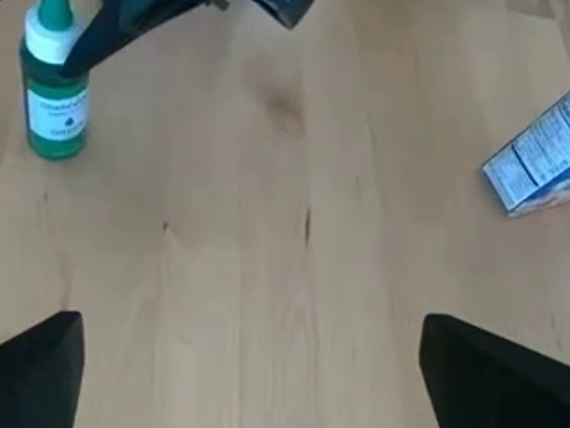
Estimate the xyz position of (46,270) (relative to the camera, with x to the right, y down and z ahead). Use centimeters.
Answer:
(-12.9, 3.0, 30.3)

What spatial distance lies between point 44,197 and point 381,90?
0.251 m

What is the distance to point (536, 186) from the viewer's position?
15.60 inches

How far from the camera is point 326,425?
12.48 inches

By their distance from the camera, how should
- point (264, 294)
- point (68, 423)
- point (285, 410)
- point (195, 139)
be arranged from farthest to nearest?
point (195, 139), point (264, 294), point (285, 410), point (68, 423)

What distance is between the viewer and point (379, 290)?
1.201 feet

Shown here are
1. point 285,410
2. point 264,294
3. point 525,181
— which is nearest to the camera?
point 285,410

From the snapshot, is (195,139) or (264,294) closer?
(264,294)

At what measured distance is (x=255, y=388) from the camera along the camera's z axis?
0.313 metres

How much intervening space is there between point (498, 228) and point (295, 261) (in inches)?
5.93

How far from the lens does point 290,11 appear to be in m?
0.231

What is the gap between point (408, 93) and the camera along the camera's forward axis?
45.0 centimetres

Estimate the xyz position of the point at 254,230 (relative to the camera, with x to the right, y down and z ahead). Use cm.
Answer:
(-2.0, 1.0, 35.6)

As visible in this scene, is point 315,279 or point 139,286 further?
point 315,279

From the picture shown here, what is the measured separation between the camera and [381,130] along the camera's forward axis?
0.426 m

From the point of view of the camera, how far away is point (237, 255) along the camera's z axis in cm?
34.5

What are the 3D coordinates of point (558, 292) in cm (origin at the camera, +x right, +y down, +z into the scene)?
(17.6, 5.2, 41.1)

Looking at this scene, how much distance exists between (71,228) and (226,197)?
0.310 ft

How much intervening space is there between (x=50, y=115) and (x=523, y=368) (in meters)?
0.272

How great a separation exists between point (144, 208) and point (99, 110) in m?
0.073

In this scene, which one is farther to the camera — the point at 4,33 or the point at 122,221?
the point at 4,33

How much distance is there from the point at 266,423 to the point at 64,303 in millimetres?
124

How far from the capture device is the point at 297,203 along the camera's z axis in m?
0.375
